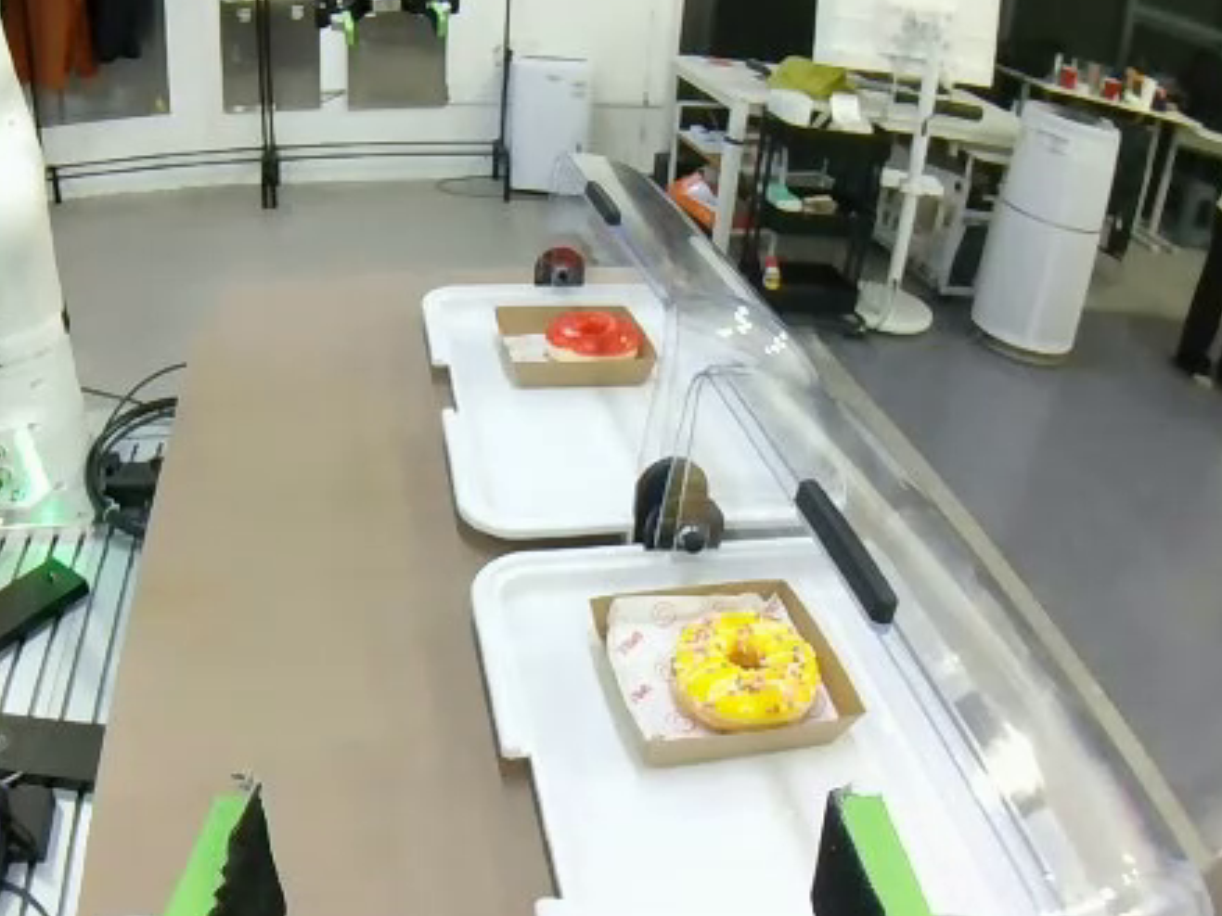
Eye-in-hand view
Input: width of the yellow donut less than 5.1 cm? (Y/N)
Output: N
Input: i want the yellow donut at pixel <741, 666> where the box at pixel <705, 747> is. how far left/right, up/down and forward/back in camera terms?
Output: 3 cm left; 4 cm down; 4 cm back
